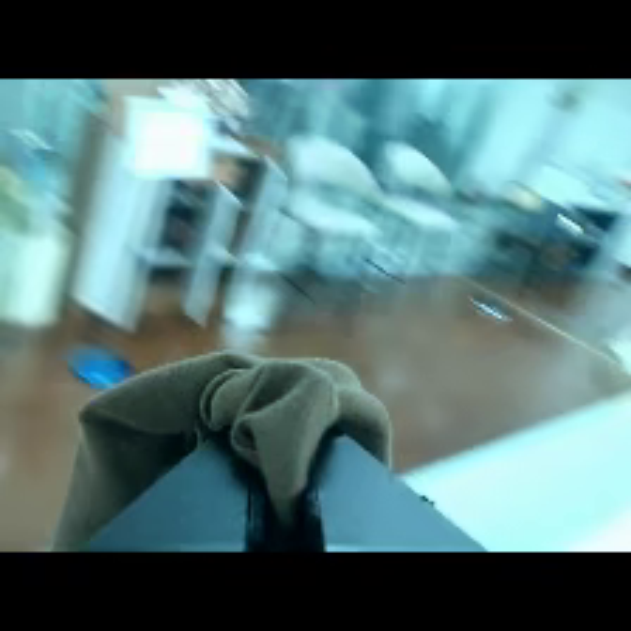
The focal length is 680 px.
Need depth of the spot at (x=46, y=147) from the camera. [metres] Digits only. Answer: 2.67
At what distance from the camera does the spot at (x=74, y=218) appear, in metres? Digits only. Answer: 2.81
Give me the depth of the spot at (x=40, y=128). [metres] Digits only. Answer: 2.65
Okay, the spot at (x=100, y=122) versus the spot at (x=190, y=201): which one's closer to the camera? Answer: spot at (x=100, y=122)
